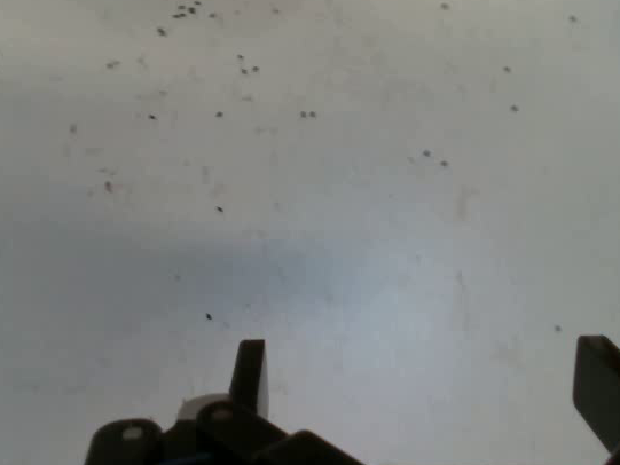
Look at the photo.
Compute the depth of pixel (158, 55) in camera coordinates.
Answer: about 37.4 centimeters
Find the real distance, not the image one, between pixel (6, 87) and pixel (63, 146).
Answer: about 4.6 centimeters
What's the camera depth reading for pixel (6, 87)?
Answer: about 36.2 centimeters
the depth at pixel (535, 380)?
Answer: about 33.4 centimeters
